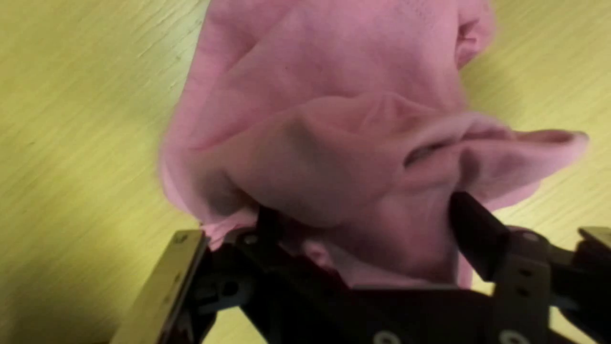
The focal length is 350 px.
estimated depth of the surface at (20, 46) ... 17.6 cm
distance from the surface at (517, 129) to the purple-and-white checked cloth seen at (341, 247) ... No purple-and-white checked cloth in this image
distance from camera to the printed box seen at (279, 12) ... Not in this picture
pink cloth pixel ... (324, 61)
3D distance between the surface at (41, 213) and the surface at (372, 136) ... 19.3 cm
